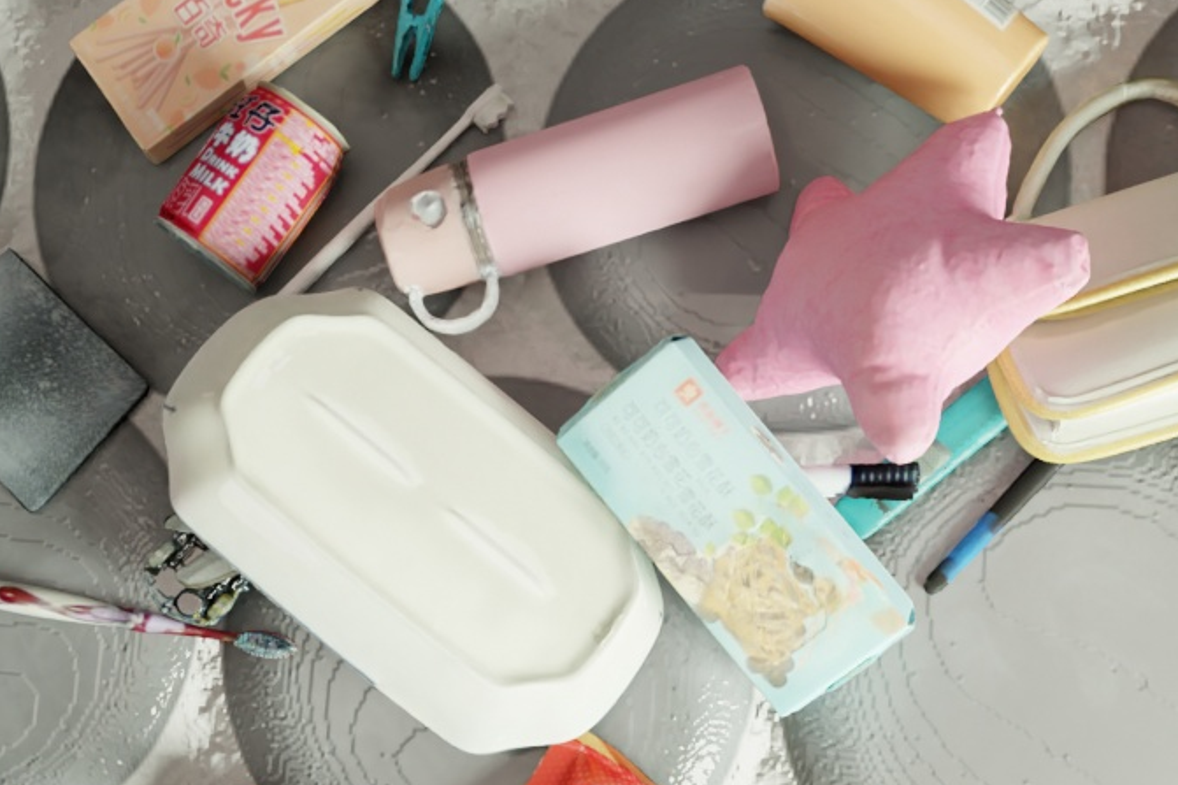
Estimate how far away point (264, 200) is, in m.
0.815
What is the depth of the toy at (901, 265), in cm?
73.7
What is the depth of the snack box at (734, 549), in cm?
76.0
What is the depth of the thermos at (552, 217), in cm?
81.2
